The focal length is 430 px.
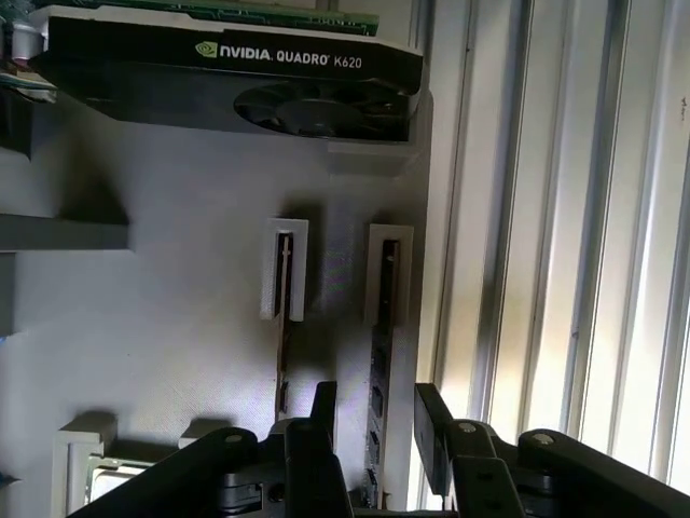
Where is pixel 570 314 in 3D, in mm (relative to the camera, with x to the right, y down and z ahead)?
(94, 21, 176)

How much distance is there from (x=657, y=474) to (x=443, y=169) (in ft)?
0.52

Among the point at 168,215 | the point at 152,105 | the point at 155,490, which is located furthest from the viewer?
the point at 168,215

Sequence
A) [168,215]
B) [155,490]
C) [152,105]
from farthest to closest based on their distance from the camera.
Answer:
[168,215]
[152,105]
[155,490]

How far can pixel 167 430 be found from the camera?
0.17 m

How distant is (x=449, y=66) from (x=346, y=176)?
0.06 metres

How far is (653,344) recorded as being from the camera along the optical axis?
178 mm

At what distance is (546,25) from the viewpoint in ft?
0.56

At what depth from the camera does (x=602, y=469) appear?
0.09 meters

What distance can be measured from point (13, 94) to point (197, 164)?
67 millimetres

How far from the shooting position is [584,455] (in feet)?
0.33

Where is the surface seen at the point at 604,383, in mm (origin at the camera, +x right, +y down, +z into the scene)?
(109, 51, 178)

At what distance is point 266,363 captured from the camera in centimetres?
16.9

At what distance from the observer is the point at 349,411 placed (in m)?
0.17

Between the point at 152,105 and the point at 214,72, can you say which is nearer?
the point at 214,72

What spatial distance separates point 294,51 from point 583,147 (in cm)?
13.5

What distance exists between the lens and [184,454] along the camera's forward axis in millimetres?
97

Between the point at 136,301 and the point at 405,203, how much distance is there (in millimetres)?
113

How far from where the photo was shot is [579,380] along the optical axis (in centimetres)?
17.7

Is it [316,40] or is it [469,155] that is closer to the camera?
[316,40]

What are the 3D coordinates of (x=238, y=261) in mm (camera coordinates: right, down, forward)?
(-42, -1, 166)

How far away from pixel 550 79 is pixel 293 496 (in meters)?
0.18
